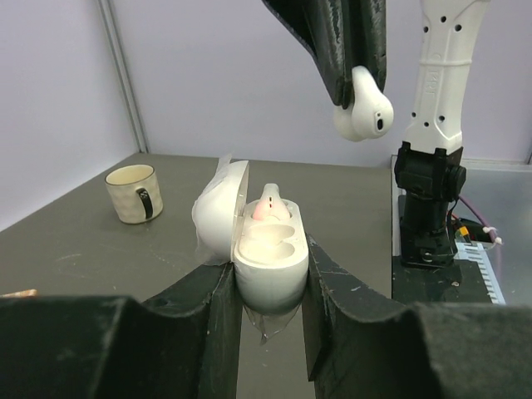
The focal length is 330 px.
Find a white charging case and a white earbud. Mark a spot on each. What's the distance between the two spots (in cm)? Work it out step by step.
White charging case: at (267, 249), depth ≈ 10.4 cm
White earbud: at (368, 118), depth ≈ 9.7 cm
Offset in the image plane ≈ 5.0 cm
Depth offset = 10.4 - 9.7 = 0.7 cm
Total distance = sqrt(offset in the image plane^2 + depth offset^2) = sqrt(5.0^2 + 0.7^2) = 5.0 cm
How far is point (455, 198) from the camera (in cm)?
45.2
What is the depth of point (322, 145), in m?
0.833
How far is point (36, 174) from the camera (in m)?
0.701
